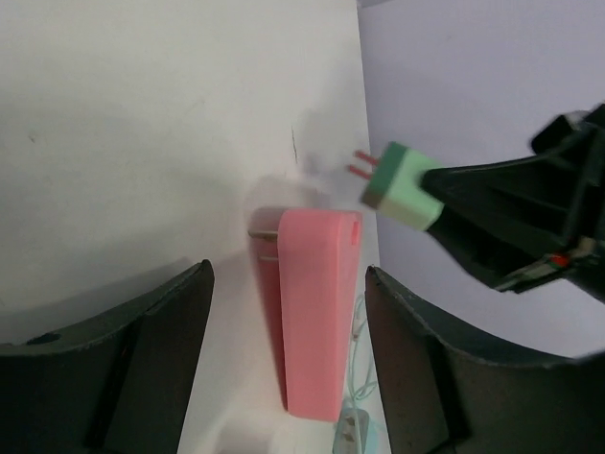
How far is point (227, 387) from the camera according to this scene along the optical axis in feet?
0.574

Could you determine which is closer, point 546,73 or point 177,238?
point 177,238

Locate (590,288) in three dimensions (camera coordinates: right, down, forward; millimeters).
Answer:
(178, 38, 229)

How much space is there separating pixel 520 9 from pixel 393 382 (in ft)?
1.720

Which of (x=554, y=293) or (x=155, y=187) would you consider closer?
(x=155, y=187)

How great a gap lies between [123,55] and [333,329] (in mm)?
153

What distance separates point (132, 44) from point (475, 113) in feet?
1.556

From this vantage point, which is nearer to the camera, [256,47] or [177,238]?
[177,238]

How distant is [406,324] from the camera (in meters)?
0.090

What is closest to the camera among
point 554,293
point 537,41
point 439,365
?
point 439,365

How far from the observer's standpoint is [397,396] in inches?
3.88

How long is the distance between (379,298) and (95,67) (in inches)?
4.59

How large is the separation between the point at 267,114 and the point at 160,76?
0.088 metres

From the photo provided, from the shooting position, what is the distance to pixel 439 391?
2.69 inches

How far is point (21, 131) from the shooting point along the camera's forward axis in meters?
0.097

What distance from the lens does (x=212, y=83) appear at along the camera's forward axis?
0.571 feet

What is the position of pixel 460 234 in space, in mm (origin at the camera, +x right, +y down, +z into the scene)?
(99, 5, 233)

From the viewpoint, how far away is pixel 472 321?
22.14 inches

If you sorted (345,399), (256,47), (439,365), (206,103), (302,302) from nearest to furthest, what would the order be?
1. (439,365)
2. (206,103)
3. (302,302)
4. (256,47)
5. (345,399)

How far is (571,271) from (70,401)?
237 mm

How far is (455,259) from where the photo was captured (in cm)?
24.9

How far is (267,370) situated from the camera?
0.211 m

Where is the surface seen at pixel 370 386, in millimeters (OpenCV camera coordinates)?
(78, 181, 425)
